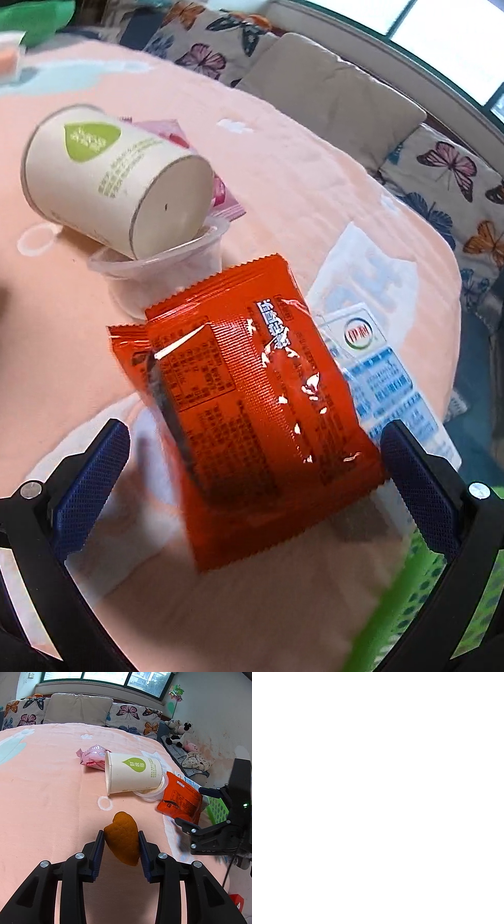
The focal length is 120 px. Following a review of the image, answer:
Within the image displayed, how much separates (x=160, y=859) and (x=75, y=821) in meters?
0.127

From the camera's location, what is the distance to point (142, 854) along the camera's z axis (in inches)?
3.42

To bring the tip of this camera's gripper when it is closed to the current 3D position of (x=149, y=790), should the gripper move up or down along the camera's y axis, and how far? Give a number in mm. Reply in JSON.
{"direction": "up", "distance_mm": 54}

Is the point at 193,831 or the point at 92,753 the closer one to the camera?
the point at 193,831

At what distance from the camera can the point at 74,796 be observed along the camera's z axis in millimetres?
181

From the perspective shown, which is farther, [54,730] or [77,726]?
[77,726]

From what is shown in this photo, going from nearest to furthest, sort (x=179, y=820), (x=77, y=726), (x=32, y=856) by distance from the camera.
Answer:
(x=32, y=856) < (x=179, y=820) < (x=77, y=726)

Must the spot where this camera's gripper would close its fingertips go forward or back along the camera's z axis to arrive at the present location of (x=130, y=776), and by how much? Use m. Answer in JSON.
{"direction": "forward", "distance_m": 0.030}

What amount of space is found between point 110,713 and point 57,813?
3.503ft

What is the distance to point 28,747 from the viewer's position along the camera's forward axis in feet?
0.736

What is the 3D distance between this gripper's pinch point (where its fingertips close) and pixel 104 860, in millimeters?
42

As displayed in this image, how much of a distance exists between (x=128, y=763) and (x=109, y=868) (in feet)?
0.453

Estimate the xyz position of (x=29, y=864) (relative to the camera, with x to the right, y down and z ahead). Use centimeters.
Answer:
(-11.6, 8.0, 9.1)

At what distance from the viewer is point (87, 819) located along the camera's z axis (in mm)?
163

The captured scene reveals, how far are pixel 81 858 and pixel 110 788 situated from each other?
0.107m

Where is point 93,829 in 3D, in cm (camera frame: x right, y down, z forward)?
(-4.4, 4.3, 15.6)

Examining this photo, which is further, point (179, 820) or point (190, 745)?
point (190, 745)

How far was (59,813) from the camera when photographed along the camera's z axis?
153 millimetres

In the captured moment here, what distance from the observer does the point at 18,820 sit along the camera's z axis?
11.7cm

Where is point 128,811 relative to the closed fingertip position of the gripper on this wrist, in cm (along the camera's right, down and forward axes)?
(1.1, -1.9, 7.0)

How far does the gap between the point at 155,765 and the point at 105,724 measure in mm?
994

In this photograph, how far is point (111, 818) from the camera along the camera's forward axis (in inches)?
7.02

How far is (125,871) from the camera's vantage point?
132 millimetres

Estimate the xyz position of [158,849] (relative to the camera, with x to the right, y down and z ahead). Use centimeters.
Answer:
(2.6, 4.0, 8.6)

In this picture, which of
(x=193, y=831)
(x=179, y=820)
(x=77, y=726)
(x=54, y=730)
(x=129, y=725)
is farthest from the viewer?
(x=129, y=725)

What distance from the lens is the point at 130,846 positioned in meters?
0.102

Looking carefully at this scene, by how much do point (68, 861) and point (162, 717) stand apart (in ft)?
5.381
